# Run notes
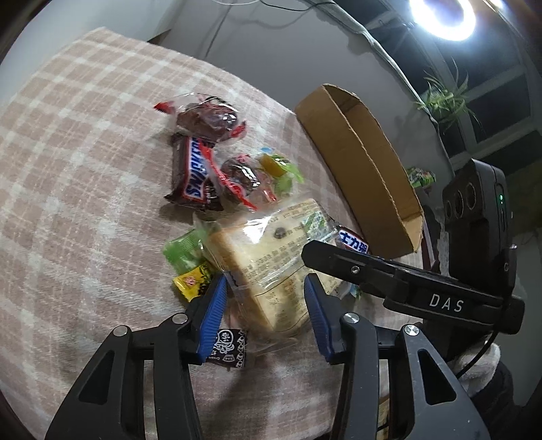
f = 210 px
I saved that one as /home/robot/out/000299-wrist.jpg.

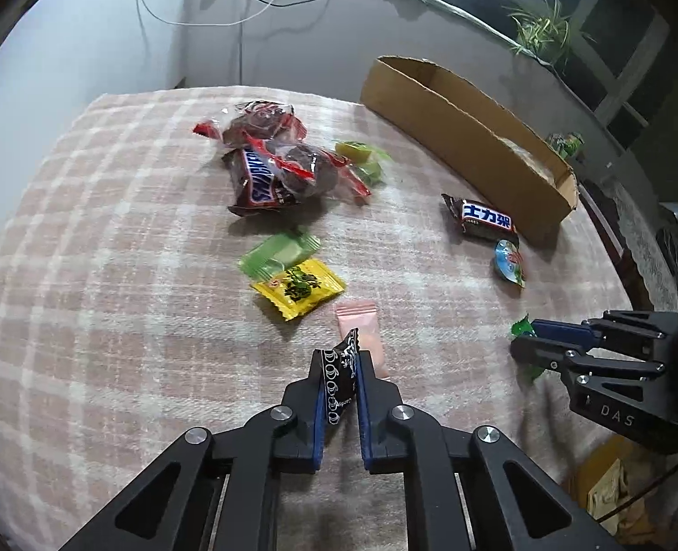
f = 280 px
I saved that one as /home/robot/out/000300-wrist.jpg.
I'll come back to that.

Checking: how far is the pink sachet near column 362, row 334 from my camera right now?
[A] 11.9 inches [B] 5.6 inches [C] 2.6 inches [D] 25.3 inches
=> [B] 5.6 inches
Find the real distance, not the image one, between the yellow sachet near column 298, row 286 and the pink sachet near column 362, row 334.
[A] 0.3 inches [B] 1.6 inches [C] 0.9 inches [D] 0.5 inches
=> [B] 1.6 inches
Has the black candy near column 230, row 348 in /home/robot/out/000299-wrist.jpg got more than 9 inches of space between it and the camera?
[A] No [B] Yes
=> [A] No
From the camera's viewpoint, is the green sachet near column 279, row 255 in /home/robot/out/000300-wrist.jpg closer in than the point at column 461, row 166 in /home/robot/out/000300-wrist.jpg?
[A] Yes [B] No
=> [A] Yes
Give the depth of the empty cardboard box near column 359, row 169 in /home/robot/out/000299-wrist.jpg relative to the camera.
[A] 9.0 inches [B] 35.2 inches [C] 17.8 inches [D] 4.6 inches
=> [A] 9.0 inches
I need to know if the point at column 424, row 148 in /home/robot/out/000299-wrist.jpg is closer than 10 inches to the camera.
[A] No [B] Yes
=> [A] No
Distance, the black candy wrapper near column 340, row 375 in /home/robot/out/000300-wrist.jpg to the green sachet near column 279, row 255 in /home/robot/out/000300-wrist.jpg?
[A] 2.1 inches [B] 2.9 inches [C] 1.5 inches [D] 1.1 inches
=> [B] 2.9 inches
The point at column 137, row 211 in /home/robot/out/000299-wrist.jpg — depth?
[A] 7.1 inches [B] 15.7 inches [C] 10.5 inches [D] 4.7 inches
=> [D] 4.7 inches
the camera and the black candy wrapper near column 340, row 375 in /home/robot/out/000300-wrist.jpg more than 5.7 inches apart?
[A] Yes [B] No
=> [B] No
